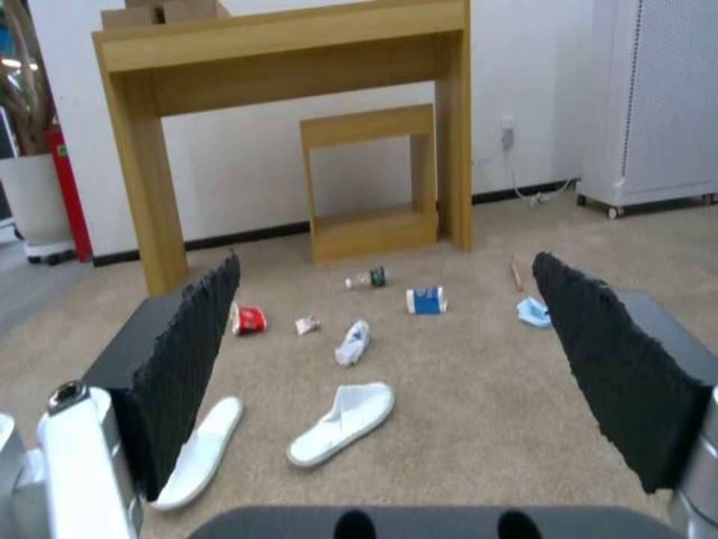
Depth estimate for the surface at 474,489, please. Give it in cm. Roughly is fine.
63 cm
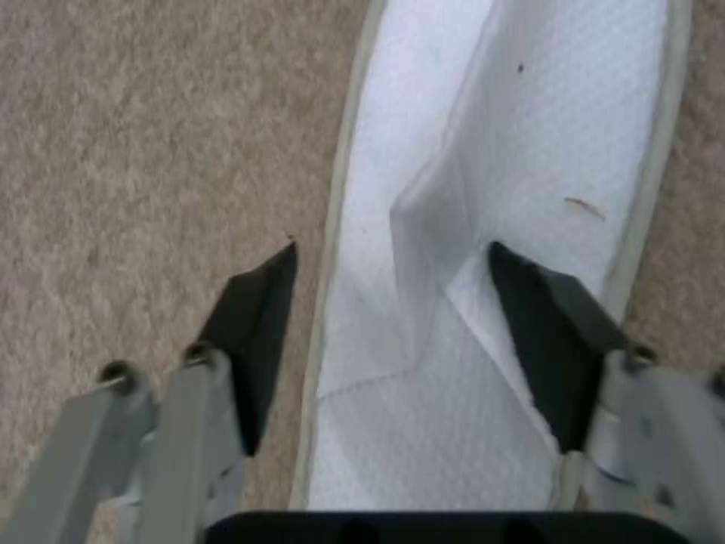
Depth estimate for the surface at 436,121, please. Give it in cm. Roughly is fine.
13 cm
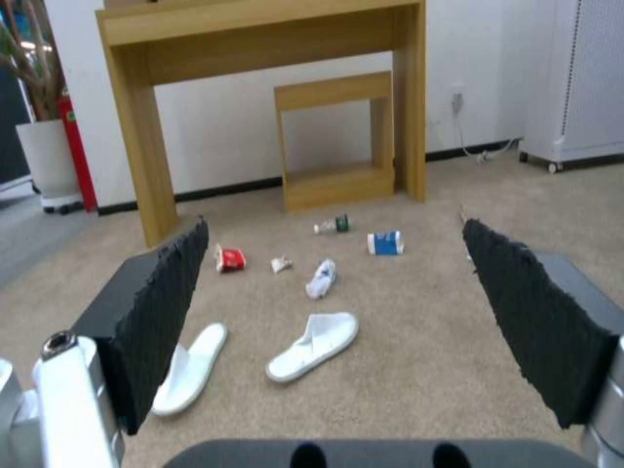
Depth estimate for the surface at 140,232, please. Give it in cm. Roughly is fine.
167 cm
